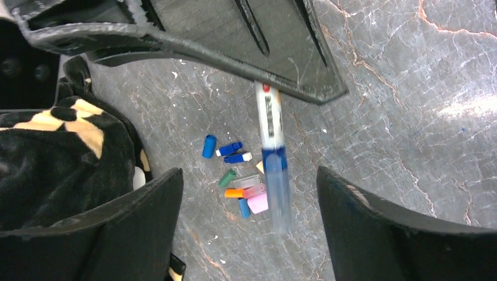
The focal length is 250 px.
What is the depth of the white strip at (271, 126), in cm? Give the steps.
Actual size ~ 2.6 cm
Edges: (267, 92), (274, 148)
Size in pixels = sqrt((274 - 267)**2 + (148 - 92)**2) = 56 px
Depth = focal length * actual size / size in pixels = 250 * 2.6 / 56 = 11.6 cm
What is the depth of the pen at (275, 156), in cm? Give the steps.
Actual size ~ 1.1 cm
Edges: (262, 158), (285, 156)
Size in pixels = sqrt((285 - 262)**2 + (158 - 156)**2) = 23 px
Depth = focal length * actual size / size in pixels = 250 * 1.1 / 23 = 12.0 cm
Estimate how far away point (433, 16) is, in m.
0.225
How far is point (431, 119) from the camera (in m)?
0.246
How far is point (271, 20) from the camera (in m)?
0.103
